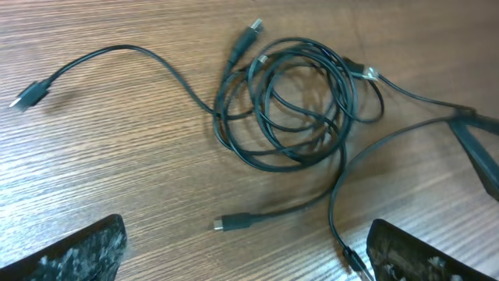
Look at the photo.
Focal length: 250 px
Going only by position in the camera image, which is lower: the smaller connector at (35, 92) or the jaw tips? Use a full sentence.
In the camera image, the jaw tips appear lower than the smaller connector at (35, 92).

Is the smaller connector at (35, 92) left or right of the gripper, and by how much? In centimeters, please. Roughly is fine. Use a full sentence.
The side-to-side move that centers the gripper on the smaller connector at (35, 92) is 15 cm to the left.

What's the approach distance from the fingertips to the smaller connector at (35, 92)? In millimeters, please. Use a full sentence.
Depth-wise, along the approach, the smaller connector at (35, 92) lies in front of the fingers by 105 mm.

